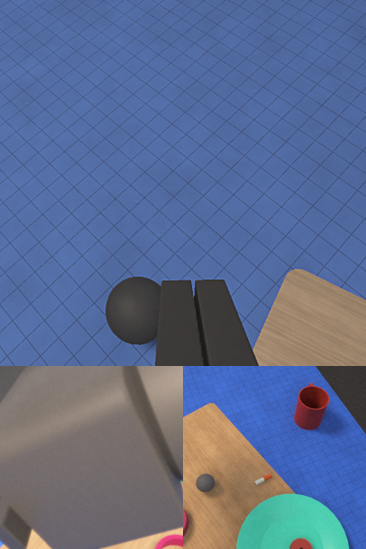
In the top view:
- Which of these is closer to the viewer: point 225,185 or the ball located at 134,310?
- the ball located at 134,310
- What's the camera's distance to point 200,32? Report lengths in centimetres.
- roughly 60.2 centimetres
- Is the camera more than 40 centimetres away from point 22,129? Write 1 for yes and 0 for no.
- 1
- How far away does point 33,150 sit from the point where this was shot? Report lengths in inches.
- roughly 20.7 inches
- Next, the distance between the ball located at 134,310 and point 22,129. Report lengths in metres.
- roughly 0.274 metres
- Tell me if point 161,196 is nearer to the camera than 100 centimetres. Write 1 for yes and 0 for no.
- 1
